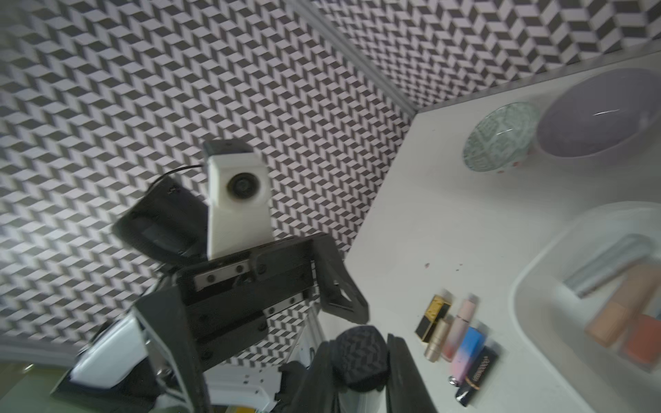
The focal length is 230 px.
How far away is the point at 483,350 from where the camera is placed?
0.310 metres

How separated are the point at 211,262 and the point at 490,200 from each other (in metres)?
0.418

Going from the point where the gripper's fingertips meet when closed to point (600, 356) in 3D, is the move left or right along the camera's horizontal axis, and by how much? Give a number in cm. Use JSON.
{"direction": "right", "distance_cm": 25.0}

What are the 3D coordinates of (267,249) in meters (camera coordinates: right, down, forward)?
(-0.065, 0.026, 0.189)

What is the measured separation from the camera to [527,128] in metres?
0.376

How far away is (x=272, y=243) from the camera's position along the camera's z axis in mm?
203

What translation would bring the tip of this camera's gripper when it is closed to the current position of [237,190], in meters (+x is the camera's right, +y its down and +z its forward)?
(-0.082, -0.067, 0.067)

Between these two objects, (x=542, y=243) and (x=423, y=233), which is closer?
(x=542, y=243)

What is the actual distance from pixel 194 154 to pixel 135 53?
20.9cm

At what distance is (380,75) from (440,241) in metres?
0.497

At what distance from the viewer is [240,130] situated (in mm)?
591

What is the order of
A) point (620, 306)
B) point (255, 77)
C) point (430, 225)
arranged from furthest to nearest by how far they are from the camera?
point (255, 77), point (430, 225), point (620, 306)

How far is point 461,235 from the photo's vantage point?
41.5cm

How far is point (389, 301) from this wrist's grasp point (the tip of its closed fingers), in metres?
0.423

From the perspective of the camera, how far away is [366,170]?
74.6 centimetres

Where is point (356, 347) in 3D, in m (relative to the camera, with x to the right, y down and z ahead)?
(0.003, 0.042, 0.079)

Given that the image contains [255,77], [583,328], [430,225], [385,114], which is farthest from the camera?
[385,114]

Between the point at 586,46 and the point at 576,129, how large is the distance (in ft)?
0.479

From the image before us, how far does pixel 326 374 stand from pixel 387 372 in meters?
0.020

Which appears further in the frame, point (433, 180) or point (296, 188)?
point (296, 188)

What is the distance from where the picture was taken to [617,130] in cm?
28.9

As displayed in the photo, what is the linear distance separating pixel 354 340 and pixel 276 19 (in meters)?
0.719

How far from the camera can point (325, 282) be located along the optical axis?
19.9 centimetres

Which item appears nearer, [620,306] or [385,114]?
[620,306]

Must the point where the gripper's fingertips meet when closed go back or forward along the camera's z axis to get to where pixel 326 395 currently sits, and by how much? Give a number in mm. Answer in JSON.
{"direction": "back", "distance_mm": 30}

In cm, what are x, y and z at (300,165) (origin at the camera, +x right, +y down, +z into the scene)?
(-13.3, -13.6, 66.7)

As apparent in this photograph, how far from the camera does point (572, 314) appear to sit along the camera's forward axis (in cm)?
25.9
